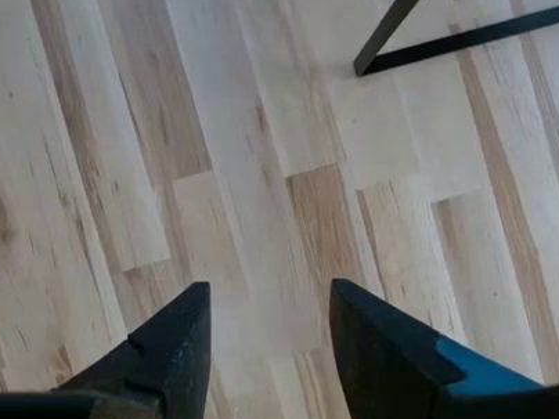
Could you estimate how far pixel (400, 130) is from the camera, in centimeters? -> The range from the camera to pixel (400, 130) is 31.6 cm.
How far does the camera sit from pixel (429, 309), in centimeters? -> Relative to the camera, pixel (429, 309) sits at a depth of 31.8 cm.
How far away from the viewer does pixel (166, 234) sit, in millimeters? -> The camera sees pixel (166, 234) at a depth of 300 mm.
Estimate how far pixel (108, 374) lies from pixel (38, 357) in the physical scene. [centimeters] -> A string stretched from pixel (38, 357) to pixel (108, 374) would measure 28.2 cm.
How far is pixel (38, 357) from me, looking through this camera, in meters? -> The distance from the camera to pixel (38, 357) is 0.290 m.
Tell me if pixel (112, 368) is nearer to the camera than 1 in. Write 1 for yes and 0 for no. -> 0
